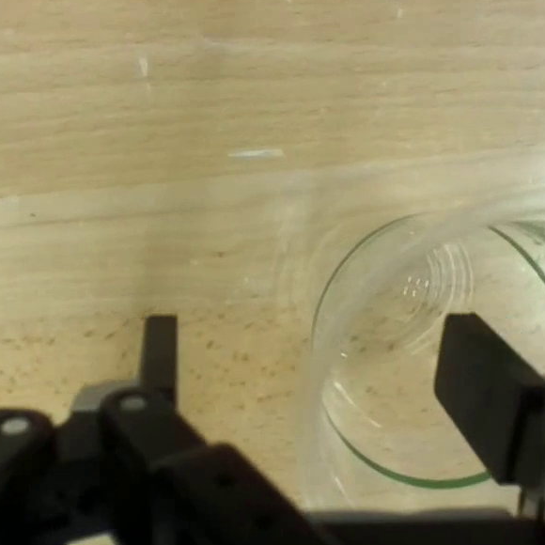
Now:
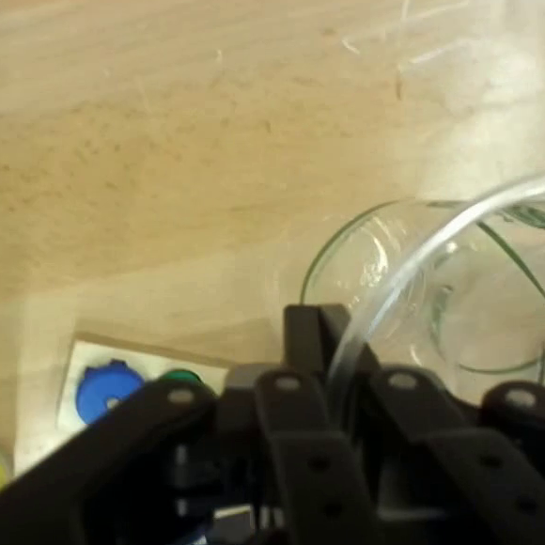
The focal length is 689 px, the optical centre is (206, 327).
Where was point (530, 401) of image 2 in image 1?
on the gripper
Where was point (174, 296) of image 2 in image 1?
hidden
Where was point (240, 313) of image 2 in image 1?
out of view
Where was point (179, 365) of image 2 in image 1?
out of view
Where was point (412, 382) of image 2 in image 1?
on the gripper
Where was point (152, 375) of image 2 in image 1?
out of view
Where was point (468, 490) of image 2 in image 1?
on the gripper
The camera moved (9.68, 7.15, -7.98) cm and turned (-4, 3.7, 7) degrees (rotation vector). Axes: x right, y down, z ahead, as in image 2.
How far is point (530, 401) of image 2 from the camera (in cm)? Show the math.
Same point in image 1: it moves with the camera, so can't triangulate
Depth ≈ 11.8 cm
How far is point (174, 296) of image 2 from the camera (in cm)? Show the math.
Same point in image 1: hidden, so can't triangulate
Depth ≈ 37.3 cm
